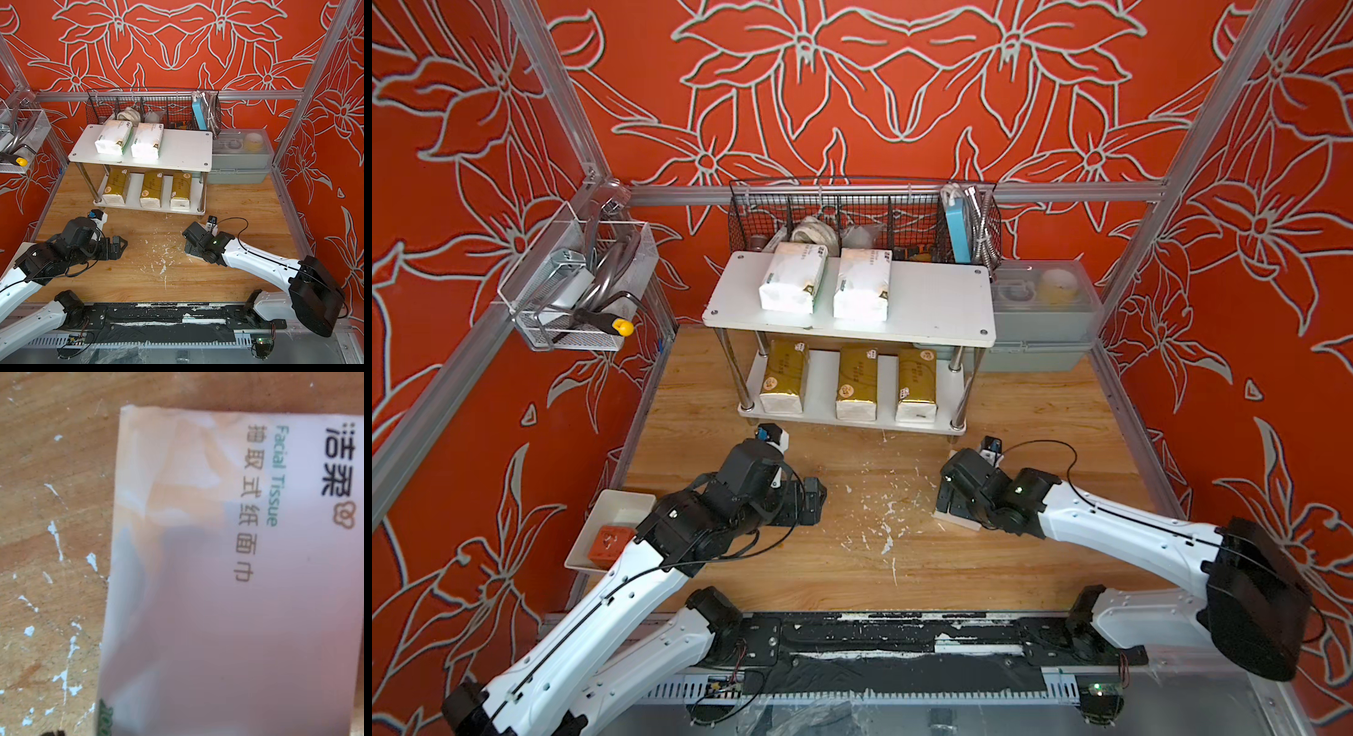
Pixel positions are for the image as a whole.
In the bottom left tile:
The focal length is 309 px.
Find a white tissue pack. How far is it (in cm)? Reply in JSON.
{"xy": [236, 593], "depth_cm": 9.7}
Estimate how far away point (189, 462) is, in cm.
10.0
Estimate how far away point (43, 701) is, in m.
0.170
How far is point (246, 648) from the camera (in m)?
0.096
